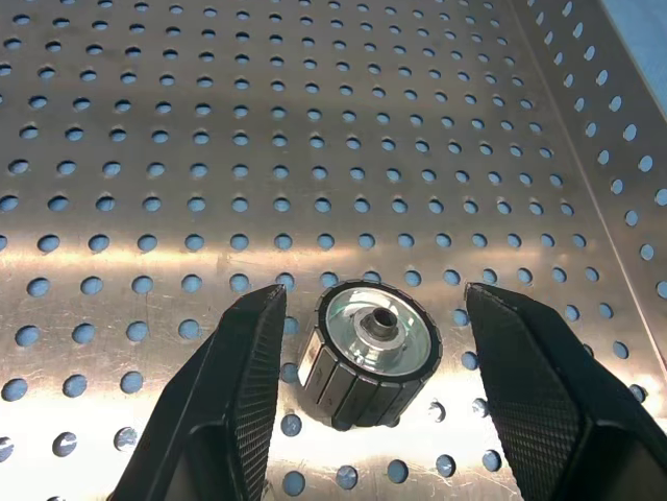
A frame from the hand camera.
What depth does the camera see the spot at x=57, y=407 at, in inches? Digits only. 5.1
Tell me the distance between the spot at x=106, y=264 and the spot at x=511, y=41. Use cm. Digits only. 26.7
